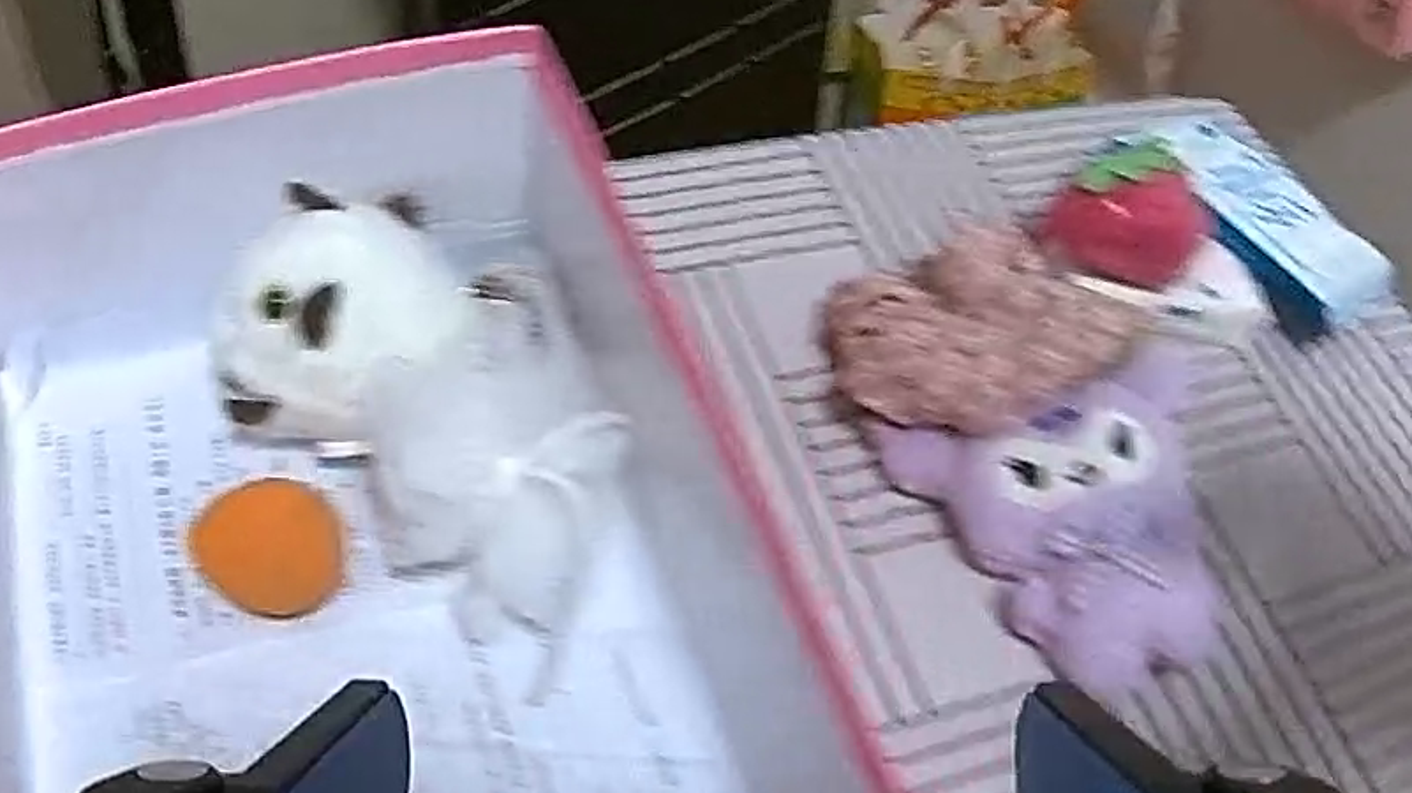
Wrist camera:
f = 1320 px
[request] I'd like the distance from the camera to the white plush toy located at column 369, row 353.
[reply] About 37.1 centimetres.
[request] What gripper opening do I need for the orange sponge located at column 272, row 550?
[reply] About 4.4 centimetres.
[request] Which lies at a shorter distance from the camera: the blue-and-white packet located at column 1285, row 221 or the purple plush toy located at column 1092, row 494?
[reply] The purple plush toy.
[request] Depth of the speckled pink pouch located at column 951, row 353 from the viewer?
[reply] About 39.5 centimetres.
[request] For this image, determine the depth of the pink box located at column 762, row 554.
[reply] About 28.2 centimetres.
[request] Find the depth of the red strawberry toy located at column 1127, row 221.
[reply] About 43.6 centimetres.
